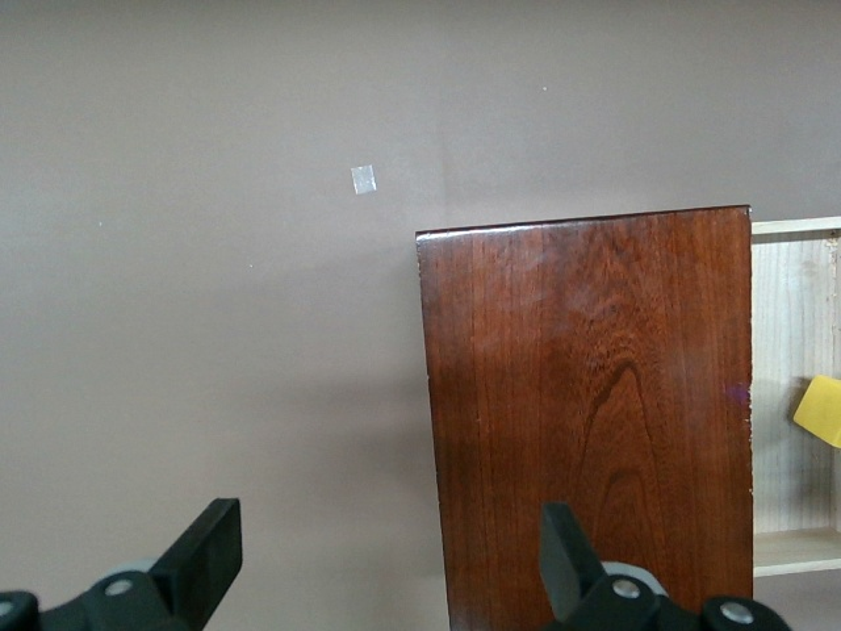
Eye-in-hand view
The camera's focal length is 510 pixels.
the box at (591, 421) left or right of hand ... Right.
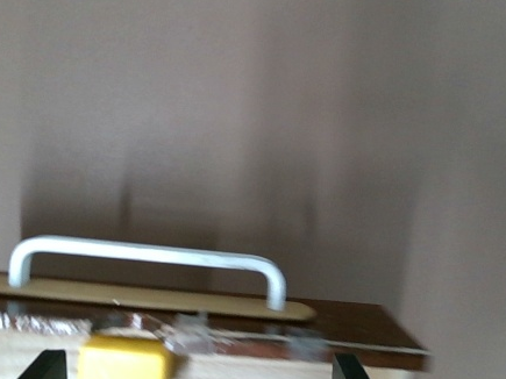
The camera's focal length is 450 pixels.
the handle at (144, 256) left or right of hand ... Left.
